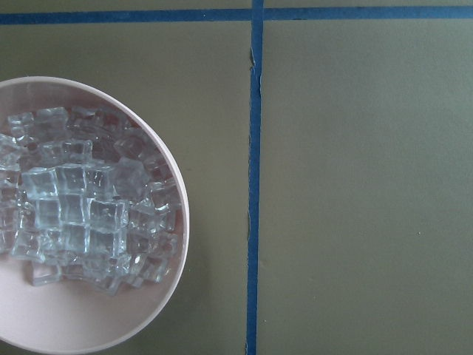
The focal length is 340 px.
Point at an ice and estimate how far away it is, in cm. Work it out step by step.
Position in the image: (40, 180)
Edges: (37, 167), (42, 197)
Span in pixels = sqrt((42 - 37)**2 + (197 - 167)**2) = 30 px
True span ~ 2.5 cm
Depth = focal length * true span / span in pixels = 340 * 2.5 / 30 = 28.3 cm
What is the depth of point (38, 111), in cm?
27.3
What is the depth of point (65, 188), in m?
0.282
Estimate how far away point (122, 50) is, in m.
0.317
